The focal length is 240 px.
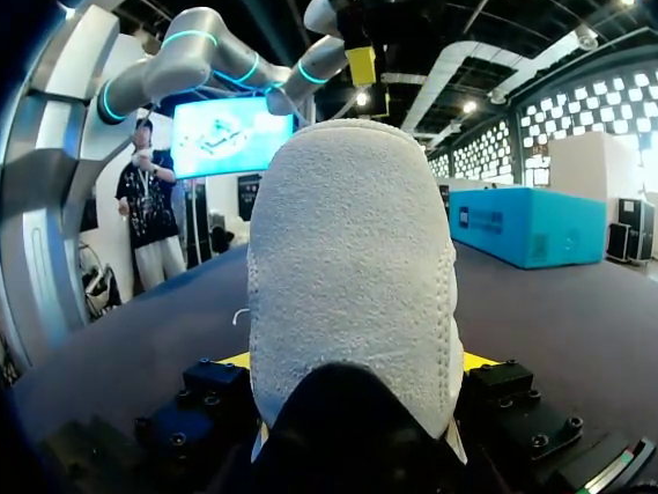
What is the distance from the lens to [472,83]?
447.5 centimetres

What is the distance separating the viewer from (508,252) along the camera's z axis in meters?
0.36

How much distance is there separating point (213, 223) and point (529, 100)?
296.68 inches

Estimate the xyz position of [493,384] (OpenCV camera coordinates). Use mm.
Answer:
(49, 42, 53)

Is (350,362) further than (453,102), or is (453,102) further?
(453,102)

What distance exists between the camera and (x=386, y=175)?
0.193 feet

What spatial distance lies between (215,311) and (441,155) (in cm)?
800.0

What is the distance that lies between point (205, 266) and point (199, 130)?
1686mm

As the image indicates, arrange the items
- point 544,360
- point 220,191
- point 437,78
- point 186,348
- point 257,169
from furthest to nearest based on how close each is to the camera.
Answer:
1. point 437,78
2. point 220,191
3. point 257,169
4. point 186,348
5. point 544,360

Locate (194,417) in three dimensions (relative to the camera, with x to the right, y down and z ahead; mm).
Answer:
(-41, 48, 50)

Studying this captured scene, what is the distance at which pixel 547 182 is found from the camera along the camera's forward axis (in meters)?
3.82

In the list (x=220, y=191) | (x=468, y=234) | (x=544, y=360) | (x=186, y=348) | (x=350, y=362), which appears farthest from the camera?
(x=220, y=191)

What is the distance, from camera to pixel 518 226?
1.070 feet

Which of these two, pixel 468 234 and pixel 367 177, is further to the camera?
pixel 468 234

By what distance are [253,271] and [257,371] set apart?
0.03 meters

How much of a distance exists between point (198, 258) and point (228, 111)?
1514 millimetres

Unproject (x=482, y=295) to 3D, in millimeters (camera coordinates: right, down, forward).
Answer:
(182, 57, 244)

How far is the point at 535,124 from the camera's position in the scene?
3.82 meters

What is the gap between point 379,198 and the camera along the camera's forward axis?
5.8 cm

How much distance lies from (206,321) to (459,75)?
6.86 metres

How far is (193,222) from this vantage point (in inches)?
91.36

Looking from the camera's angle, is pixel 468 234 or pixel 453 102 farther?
pixel 453 102

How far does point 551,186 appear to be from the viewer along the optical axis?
3717 mm
